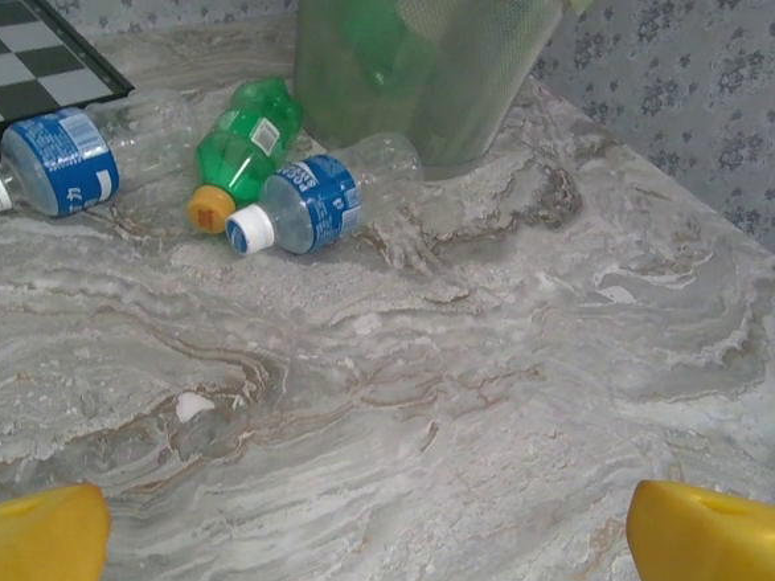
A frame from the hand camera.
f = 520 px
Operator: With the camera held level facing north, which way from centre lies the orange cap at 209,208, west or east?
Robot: west
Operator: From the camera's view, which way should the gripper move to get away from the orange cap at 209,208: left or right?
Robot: right
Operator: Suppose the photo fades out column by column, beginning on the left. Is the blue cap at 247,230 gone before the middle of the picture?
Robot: yes
